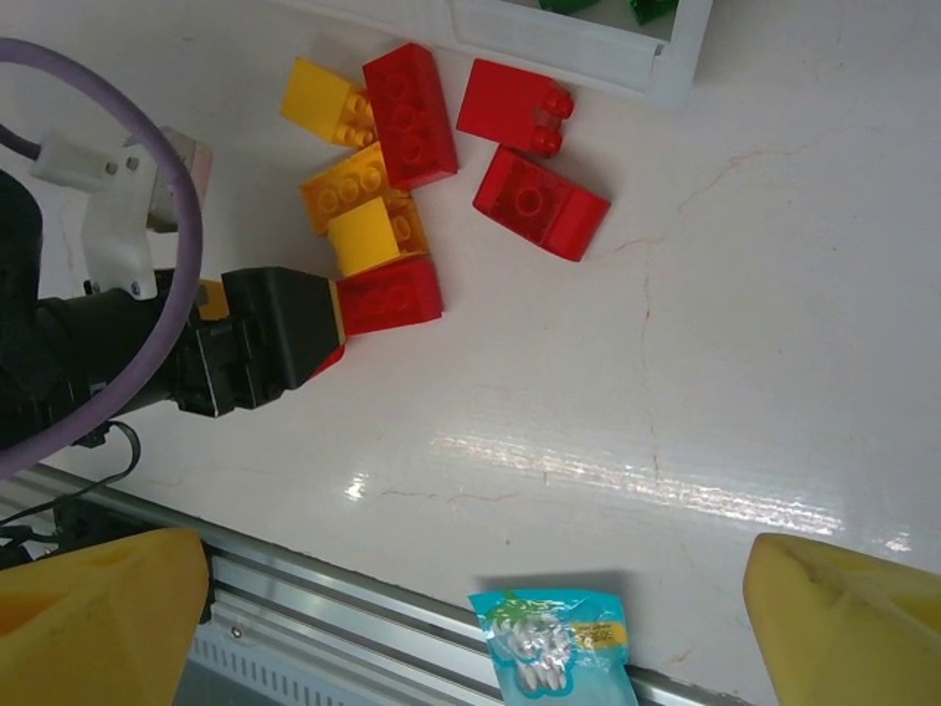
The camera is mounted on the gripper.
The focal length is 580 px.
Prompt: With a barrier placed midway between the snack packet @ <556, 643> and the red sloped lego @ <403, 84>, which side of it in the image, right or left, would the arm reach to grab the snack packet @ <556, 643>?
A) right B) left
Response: A

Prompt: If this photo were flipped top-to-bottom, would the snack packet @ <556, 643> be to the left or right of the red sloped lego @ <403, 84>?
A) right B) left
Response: A

